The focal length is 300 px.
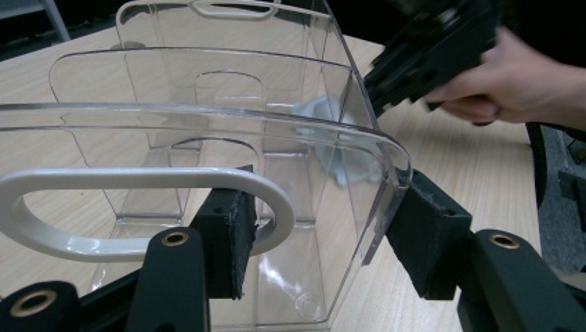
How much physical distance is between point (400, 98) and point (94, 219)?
243 millimetres

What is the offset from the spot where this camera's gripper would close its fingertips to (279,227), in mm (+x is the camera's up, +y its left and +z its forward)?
(-11, 14, -23)

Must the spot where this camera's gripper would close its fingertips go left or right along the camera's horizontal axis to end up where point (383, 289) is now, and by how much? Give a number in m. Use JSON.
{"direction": "right", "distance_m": 0.050}

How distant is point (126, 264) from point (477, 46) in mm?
278

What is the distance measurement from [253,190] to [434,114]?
0.333m

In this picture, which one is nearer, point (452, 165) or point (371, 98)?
point (371, 98)

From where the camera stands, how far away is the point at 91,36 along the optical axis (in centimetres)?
44.4

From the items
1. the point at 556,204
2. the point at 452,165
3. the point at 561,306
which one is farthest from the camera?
the point at 556,204

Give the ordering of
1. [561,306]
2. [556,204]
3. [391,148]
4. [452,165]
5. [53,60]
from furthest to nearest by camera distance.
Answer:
1. [556,204]
2. [53,60]
3. [452,165]
4. [391,148]
5. [561,306]

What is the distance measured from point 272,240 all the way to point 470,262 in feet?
0.177

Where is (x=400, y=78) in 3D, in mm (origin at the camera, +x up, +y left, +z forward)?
(65, -78, 219)

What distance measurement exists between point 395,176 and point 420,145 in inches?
10.15

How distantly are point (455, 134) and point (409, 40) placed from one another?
139 mm

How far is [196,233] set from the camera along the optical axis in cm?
6.7

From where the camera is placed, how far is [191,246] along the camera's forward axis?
0.206 feet

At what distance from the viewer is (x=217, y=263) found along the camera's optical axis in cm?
7.2

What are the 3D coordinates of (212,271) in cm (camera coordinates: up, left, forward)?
(-2.5, 1.9, 7.1)

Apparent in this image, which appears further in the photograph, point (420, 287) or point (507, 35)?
point (507, 35)

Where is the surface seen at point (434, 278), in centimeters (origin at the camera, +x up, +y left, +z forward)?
(-2.8, -3.5, 7.4)

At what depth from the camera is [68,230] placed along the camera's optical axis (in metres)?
0.210

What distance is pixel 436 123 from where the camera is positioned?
340mm

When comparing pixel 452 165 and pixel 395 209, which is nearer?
pixel 395 209

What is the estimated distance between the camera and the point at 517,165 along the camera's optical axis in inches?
11.74

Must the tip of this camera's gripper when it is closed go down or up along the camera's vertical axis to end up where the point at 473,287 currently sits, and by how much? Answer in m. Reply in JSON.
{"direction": "down", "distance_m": 0.020}

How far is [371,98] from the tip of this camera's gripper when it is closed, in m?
0.144

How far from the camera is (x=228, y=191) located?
0.081m

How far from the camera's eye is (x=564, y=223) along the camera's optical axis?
3.798 feet
